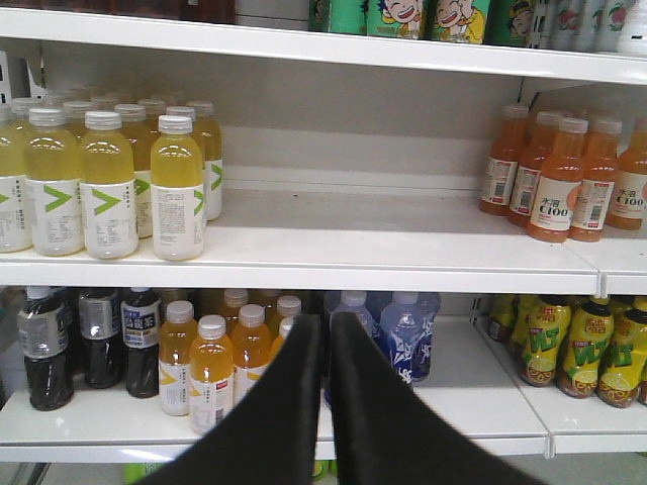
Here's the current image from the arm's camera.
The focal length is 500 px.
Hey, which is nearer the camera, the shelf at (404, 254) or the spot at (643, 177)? shelf at (404, 254)
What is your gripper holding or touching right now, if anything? My gripper doesn't appear to be holding anything.
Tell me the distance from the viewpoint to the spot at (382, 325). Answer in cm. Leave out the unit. 83.6
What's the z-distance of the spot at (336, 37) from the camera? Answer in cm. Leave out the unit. 57.7
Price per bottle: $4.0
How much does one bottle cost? One bottle costs $4.0.
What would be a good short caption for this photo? Bottled drinks on white shelves
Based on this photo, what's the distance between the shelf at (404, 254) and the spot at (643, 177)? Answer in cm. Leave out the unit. 45.9
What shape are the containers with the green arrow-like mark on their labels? Roughly cylindrical, with narrower necks
